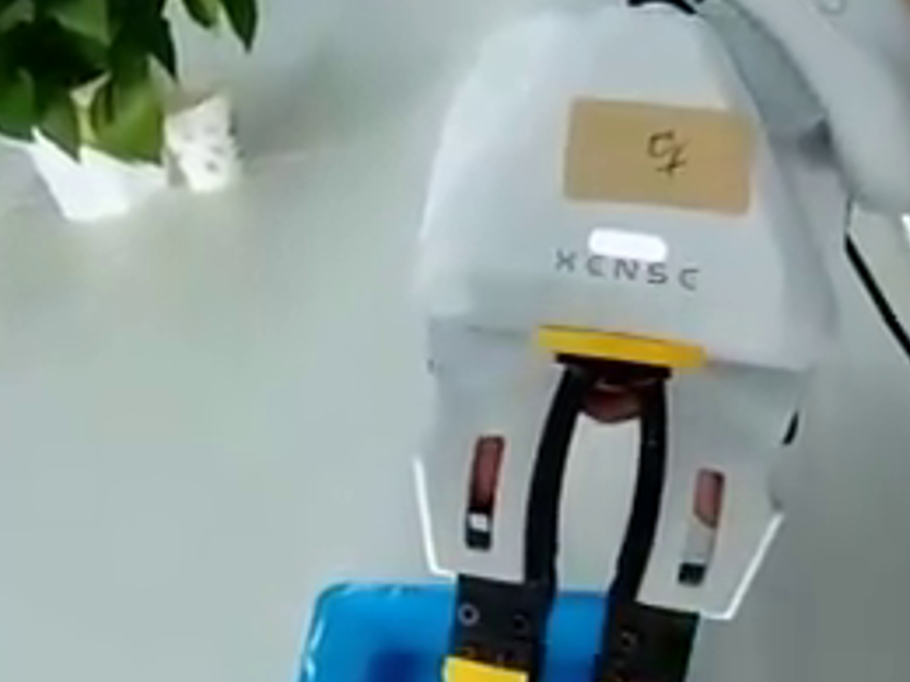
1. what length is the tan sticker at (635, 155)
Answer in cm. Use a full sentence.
From one end to the other, the tan sticker at (635, 155) is roughly 2.4 centimeters.
